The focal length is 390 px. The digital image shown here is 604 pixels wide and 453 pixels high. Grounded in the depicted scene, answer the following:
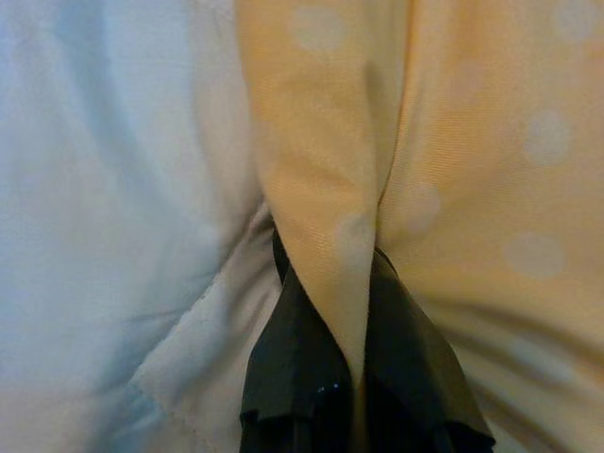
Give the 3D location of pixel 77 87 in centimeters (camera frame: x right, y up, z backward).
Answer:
(-4.8, 3.0, -8.1)

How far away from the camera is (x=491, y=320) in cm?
8.0

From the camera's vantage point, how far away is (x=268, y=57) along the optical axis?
6.6cm

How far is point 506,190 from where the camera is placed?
0.081 meters

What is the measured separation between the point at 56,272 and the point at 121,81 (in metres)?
0.043

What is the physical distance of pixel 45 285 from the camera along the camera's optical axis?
0.231ft

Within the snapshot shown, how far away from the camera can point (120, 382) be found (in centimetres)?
7.1

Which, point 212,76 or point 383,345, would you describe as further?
point 212,76

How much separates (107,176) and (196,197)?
1.9 centimetres

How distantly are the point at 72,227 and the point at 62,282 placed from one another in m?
0.011

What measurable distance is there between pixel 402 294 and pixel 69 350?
6.0 centimetres

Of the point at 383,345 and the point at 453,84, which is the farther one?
the point at 453,84

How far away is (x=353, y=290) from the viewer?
0.198 feet

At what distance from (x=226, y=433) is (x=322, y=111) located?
0.219 feet

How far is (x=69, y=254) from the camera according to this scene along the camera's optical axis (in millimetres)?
73

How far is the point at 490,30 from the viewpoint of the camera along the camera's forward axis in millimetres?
81

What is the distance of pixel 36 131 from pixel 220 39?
0.143 feet

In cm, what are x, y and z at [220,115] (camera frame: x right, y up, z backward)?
(-1.9, 2.5, -8.6)

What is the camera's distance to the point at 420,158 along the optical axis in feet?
0.270

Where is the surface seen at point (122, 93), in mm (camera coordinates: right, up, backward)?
(-40, 29, -84)

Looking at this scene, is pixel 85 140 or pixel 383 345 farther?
pixel 85 140
